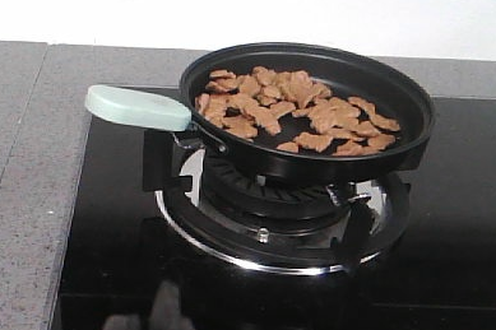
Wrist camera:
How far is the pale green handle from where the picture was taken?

approx. 322 millimeters

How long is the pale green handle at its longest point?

approx. 61 millimeters

